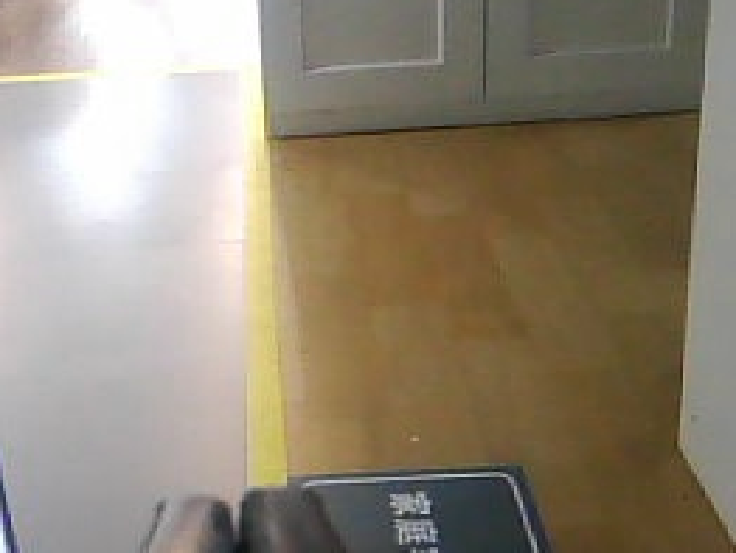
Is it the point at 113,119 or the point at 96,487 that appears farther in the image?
the point at 113,119

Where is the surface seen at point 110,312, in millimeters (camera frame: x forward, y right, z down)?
(2313, -433, 62)

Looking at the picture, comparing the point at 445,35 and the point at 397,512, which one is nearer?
the point at 397,512

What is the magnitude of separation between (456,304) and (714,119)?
0.721m

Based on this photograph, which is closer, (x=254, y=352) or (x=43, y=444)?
(x=43, y=444)

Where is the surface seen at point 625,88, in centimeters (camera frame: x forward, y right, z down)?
(307.4, 55.3, -41.0)

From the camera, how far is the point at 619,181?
8.974ft

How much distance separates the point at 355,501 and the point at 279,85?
1423 millimetres

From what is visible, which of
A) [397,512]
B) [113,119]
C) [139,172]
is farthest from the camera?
[113,119]

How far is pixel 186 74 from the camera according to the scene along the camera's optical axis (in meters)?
3.502

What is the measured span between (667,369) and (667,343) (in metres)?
0.072

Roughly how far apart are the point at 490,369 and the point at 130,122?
1429mm

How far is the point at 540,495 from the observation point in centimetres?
178.7

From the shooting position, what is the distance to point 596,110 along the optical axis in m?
3.090

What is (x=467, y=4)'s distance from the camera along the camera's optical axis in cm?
297.3

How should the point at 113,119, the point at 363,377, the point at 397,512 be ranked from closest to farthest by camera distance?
the point at 397,512 → the point at 363,377 → the point at 113,119

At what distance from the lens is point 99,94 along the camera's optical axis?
3405mm

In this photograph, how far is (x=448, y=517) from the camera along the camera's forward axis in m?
1.749

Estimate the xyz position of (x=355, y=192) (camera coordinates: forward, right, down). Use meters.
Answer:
(2.732, -0.025, -0.166)

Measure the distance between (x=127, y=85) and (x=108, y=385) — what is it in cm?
154.1

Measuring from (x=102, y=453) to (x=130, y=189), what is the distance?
1.000 metres

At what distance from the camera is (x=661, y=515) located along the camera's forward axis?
174.7 cm

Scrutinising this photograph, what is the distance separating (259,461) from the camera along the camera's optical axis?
6.163 ft
